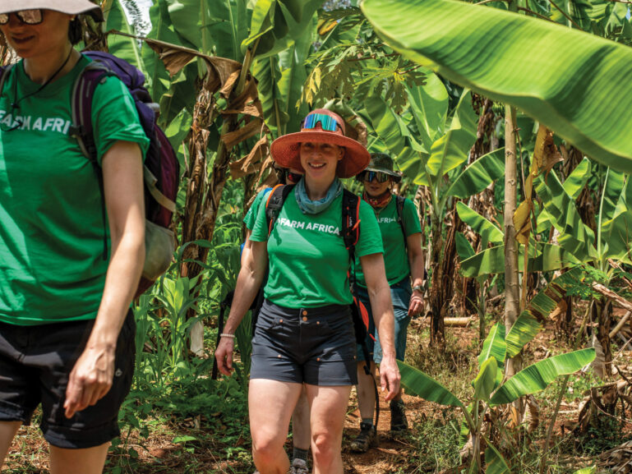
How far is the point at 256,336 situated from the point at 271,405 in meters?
0.36

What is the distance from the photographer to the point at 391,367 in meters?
3.34

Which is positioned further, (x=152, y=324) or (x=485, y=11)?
(x=152, y=324)

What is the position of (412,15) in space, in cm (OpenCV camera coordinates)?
(22, -49, 167)

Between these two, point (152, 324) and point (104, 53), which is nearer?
point (104, 53)

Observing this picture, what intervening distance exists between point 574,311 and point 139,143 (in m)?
9.38

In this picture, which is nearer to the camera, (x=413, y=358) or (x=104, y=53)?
(x=104, y=53)

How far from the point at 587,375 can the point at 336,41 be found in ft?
14.5

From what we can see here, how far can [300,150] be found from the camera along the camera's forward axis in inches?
145

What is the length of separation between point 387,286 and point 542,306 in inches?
35.4

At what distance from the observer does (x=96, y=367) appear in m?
1.82

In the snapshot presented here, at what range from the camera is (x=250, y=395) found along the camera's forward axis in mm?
3300

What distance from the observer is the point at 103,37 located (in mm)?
4426

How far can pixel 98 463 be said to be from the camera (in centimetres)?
208

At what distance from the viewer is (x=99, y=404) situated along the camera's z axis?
6.57 ft

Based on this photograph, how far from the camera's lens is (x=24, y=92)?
2043 mm

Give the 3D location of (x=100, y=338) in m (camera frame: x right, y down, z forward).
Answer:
(-0.53, 0.25, 1.83)

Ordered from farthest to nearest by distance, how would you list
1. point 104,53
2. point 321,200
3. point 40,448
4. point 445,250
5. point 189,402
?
point 445,250 → point 189,402 → point 40,448 → point 321,200 → point 104,53

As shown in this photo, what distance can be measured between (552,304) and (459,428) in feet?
3.99

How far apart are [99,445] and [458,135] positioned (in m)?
5.15

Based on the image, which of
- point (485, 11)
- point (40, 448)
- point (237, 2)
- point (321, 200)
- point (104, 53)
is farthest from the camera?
point (237, 2)

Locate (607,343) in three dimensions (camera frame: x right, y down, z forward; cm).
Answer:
(263, 96, 682)

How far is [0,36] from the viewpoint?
4192 mm
